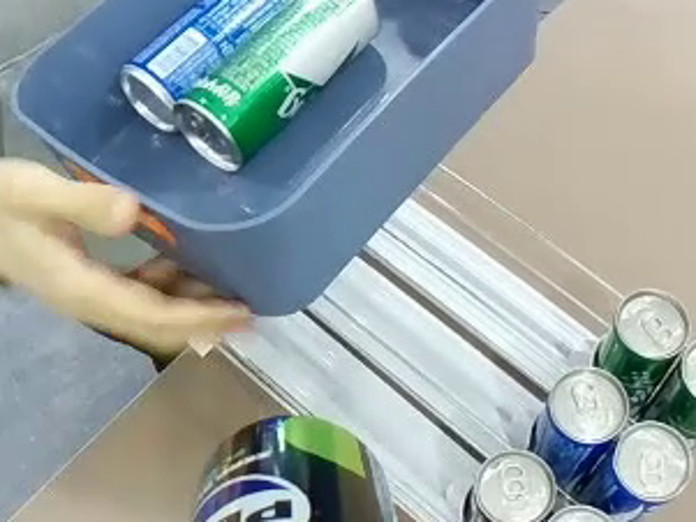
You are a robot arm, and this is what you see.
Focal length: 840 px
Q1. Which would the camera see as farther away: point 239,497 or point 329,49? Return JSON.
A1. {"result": "point 329,49"}

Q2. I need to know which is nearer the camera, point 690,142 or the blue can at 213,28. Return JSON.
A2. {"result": "blue can at 213,28"}

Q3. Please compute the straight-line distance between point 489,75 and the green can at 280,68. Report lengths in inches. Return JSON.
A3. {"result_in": 4.8}

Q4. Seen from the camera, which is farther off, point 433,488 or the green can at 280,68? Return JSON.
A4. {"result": "point 433,488"}

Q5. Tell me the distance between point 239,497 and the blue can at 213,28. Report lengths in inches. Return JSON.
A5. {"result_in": 15.4}

